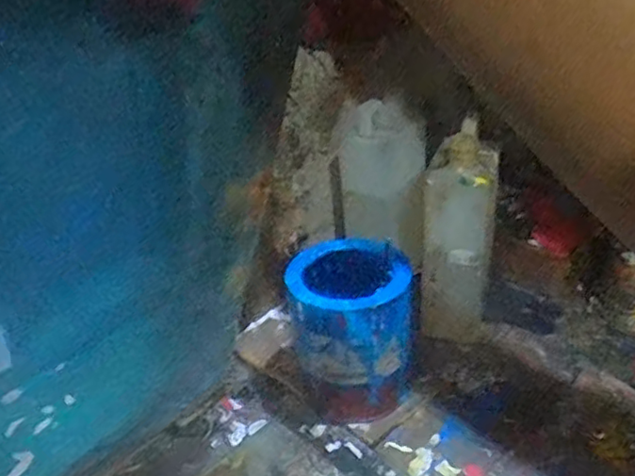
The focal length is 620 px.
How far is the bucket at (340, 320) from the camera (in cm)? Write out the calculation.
Endpoints: (349, 237), (349, 423)
True size ≈ 17.7 cm
Size in the image = 423 - 237 = 186 px
Distance = focal length × true size / size in the image = 620 × 17.7 / 186 = 59.0 cm
